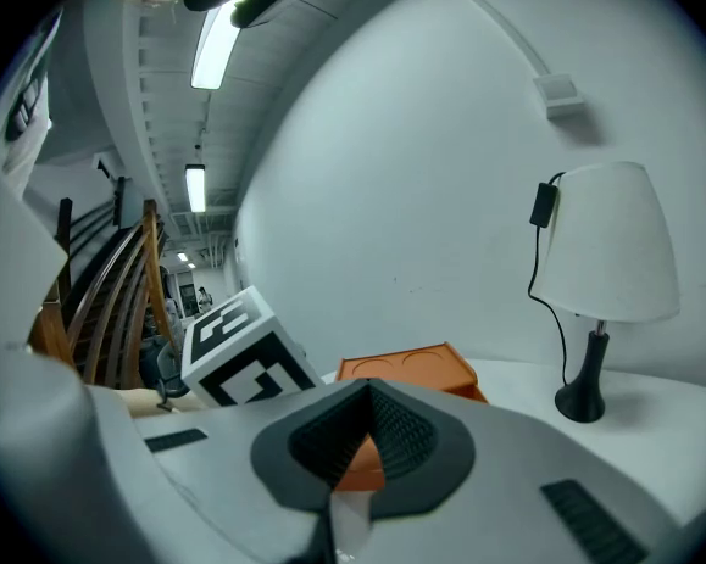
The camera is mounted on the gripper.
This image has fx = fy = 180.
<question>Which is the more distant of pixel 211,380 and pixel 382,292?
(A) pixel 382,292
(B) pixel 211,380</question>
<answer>A</answer>
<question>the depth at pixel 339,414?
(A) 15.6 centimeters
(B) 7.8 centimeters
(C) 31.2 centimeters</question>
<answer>B</answer>
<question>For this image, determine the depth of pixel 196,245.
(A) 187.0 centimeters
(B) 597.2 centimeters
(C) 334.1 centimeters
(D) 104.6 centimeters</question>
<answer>C</answer>
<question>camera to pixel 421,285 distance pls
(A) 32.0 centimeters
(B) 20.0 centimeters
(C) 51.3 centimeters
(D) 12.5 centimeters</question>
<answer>C</answer>
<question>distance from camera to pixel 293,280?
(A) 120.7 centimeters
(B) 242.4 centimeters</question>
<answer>A</answer>
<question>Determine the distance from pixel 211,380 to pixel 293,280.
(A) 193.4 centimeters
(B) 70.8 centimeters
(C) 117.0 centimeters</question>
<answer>C</answer>
